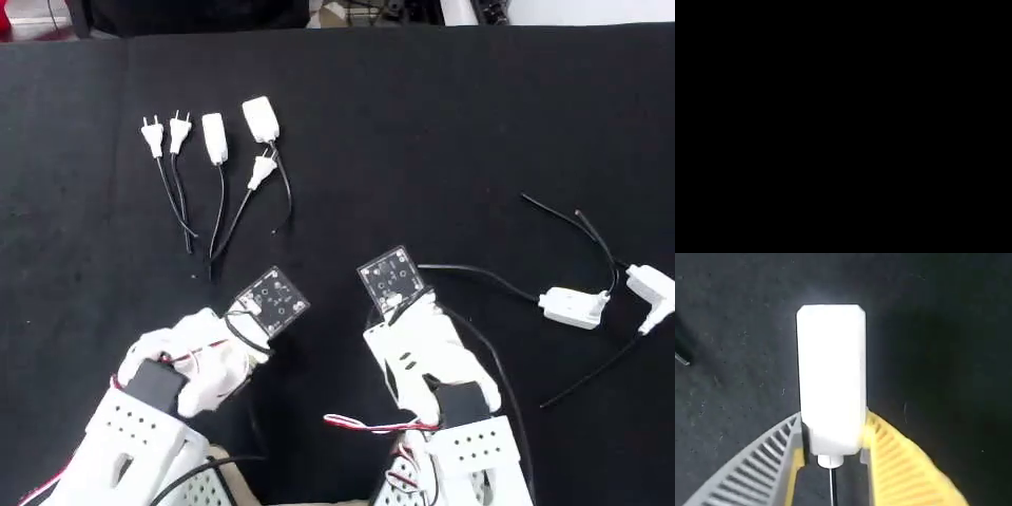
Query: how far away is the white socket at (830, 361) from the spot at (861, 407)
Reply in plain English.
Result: I'd say 19 millimeters.
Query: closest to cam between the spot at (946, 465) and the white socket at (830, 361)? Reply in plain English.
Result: The white socket at (830, 361), it seems.
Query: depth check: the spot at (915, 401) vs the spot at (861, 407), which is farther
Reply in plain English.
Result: My answer is the spot at (915, 401).
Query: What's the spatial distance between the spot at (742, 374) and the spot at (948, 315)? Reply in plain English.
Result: Best guess: 100 millimeters.
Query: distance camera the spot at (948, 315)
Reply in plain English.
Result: Approximately 146 millimeters.
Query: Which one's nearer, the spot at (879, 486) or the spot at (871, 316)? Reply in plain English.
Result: I'd say the spot at (879, 486).
